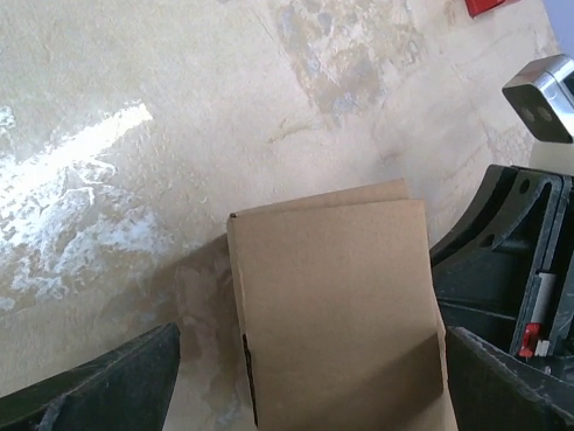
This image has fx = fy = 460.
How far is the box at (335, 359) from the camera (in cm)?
14.3
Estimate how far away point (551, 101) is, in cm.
22.6
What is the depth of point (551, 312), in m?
0.237
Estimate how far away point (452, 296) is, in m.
0.245
